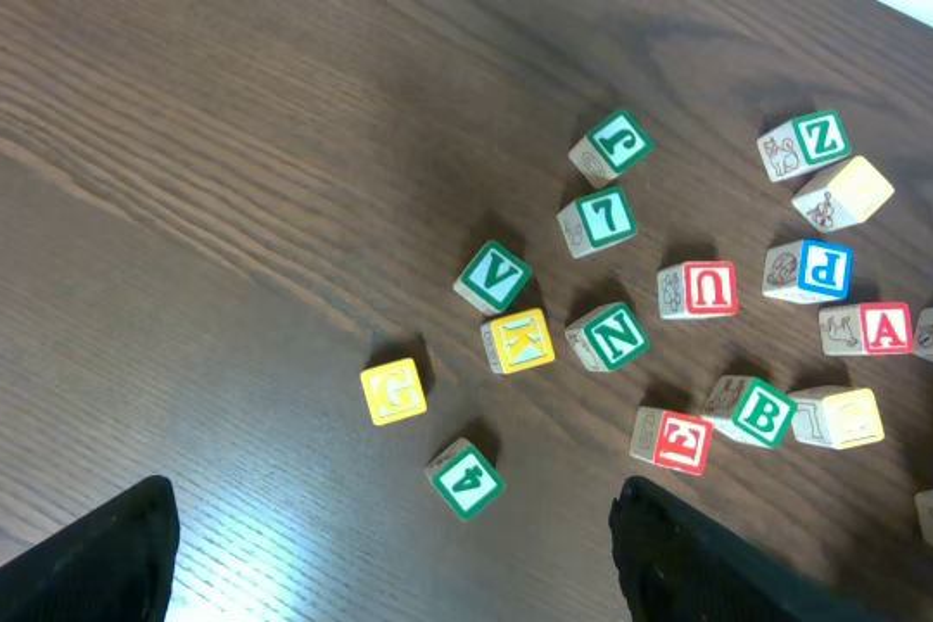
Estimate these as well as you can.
Question: Quick check: fingertips to the small green-lettered wooden cube at x=462, y=474, along the approach axis, how far? Use inches.
Answer: 6.3 inches

Question: Tell me the distance between the camera and the yellow-faced cube at x=393, y=391. Use inches.
Answer: 11.9 inches

Question: What is the lateral distance, with direction, from the gripper tips to the small green-lettered wooden cube at x=462, y=474? Use inches.
Answer: right 1.5 inches

